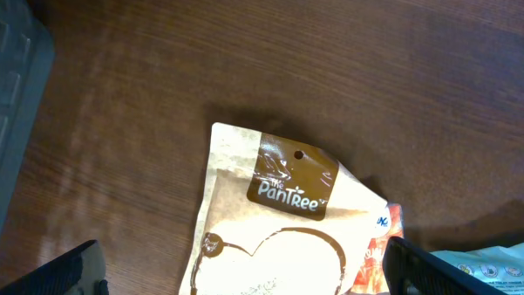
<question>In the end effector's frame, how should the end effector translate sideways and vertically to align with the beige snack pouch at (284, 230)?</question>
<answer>right: 0.034 m, down: 0.095 m</answer>
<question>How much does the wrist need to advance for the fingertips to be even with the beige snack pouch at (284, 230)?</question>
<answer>0.121 m</answer>
